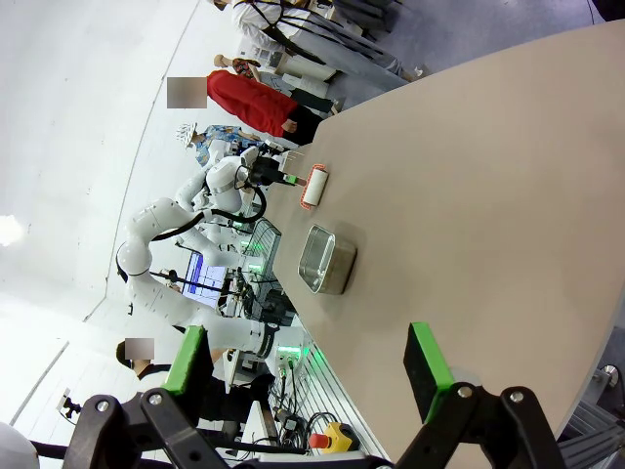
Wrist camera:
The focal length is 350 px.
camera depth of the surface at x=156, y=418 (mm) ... 84
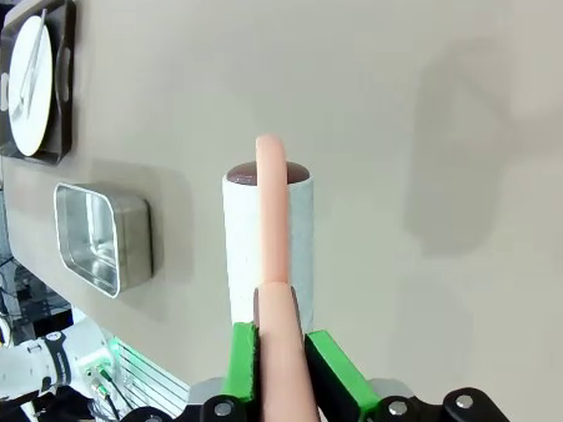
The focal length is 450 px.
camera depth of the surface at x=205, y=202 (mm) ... 465
